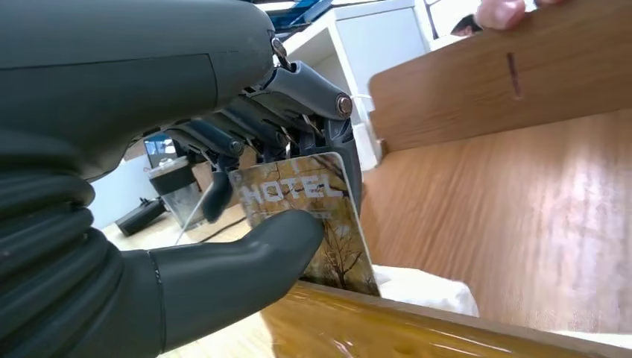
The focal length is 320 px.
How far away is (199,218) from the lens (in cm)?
66.9
